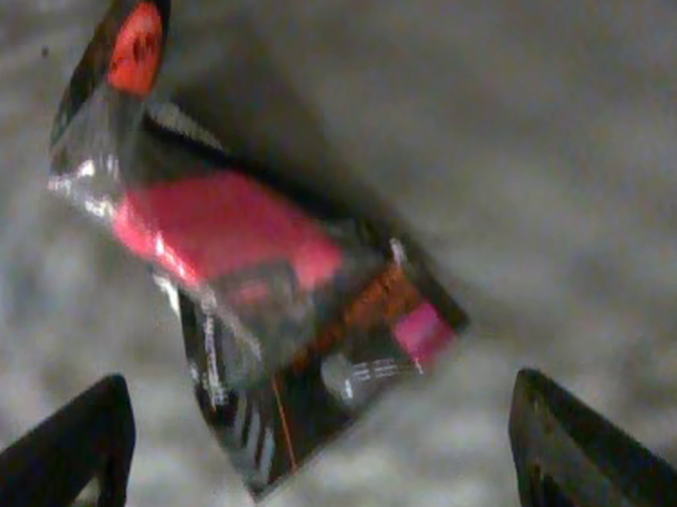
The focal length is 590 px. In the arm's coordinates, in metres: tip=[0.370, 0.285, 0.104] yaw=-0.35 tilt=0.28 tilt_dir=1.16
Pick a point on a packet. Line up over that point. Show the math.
Packet: pixel (321, 319)
Spot straight below the gripper: (317, 278)
Offset right in the image ≈ 0.002 m
Offset up in the image ≈ -0.014 m
Image right, in the arm's axes = (cos(yaw), sin(yaw)) = (cos(-0.35), sin(-0.35)) = (0.939, -0.343)
Image up, in the arm's axes = (-sin(yaw), cos(yaw)) = (0.343, 0.939)
Move = offset right · image right + offset up · image up = 0.002 · (0.939, -0.343) + (-0.014) · (0.343, 0.939) = (-0.003, -0.014) m
New position = tip + move = (0.370, 0.285) + (-0.003, -0.014) = (0.367, 0.271) m
Distance to move = √((-0.003)² + (-0.014)²) = 0.014 m
Lined up before the move (within 0.02 m)? 0.014 < 0.02, so yes
